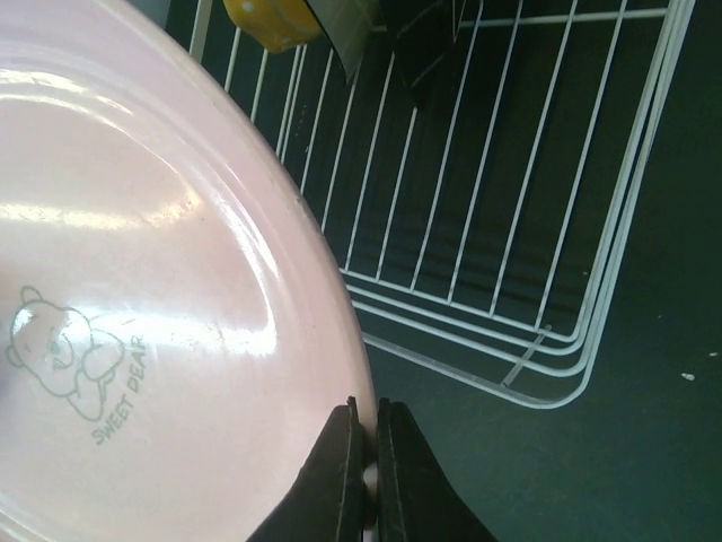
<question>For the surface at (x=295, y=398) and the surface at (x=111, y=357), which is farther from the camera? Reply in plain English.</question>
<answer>the surface at (x=111, y=357)</answer>
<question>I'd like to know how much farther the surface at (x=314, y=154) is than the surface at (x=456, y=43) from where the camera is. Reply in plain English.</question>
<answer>About 7.4 centimeters further away.</answer>
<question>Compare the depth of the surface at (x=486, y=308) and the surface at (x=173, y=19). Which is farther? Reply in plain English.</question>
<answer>It's the surface at (x=173, y=19).</answer>
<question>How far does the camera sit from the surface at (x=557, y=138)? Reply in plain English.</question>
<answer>Somewhere near 28.9 centimeters.</answer>
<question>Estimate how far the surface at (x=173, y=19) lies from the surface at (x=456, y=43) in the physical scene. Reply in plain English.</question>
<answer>That's roughly 37.4 centimeters.</answer>
